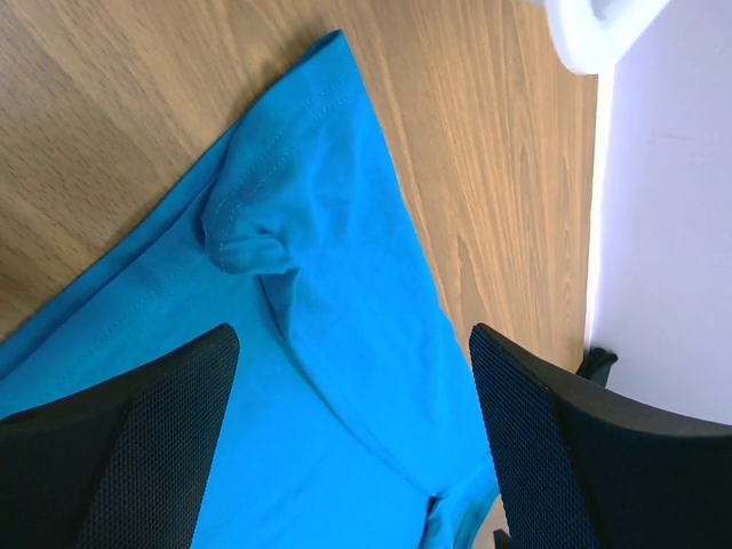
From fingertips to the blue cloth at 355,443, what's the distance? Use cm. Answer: 17.3 cm
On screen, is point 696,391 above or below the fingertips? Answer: below
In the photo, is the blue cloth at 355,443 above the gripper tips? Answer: no
